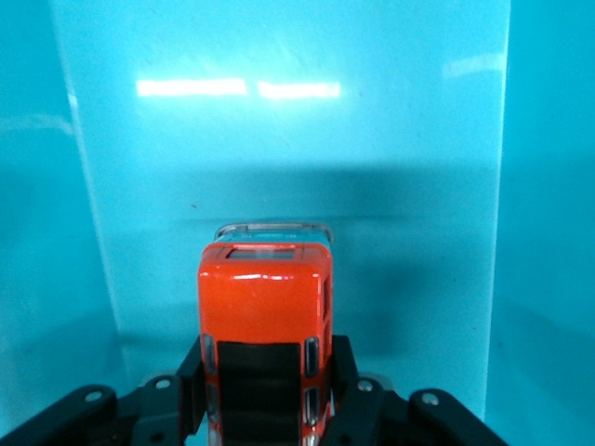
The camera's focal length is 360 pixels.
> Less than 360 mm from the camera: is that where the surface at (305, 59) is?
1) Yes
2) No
1) Yes
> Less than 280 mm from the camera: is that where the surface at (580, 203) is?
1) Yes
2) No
1) Yes
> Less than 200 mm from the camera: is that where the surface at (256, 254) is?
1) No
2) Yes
2) Yes
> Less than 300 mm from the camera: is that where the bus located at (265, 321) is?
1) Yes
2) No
1) Yes
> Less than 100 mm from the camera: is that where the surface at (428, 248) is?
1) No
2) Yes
1) No
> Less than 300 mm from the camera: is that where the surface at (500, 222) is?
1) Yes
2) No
1) Yes
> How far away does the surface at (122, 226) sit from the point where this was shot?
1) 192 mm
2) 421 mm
1) 192 mm
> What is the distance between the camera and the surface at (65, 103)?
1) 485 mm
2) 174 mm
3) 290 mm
2) 174 mm
